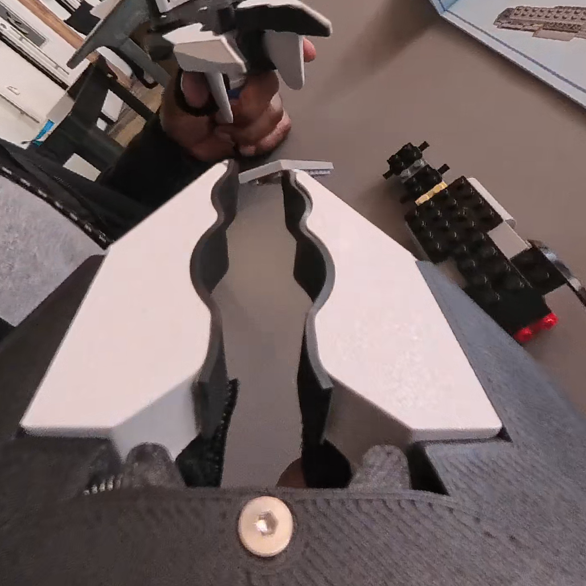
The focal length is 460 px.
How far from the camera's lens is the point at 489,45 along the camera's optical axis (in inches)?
9.74

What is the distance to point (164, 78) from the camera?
180.2 cm

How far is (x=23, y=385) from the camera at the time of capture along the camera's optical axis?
0.070m

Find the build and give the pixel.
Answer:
(472, 244)

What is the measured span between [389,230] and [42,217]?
0.244m

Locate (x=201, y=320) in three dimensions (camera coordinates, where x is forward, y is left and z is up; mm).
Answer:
(82, 16, -4)

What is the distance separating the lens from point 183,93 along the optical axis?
29.1 centimetres

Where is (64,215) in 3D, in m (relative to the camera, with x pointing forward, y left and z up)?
(0.339, 0.178, 0.062)

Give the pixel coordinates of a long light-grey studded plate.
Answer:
[283, 170]

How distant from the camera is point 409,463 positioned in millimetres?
71

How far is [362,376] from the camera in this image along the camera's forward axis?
0.076 metres

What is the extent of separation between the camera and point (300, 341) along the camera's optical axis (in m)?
0.245

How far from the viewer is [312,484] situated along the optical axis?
20.0 cm
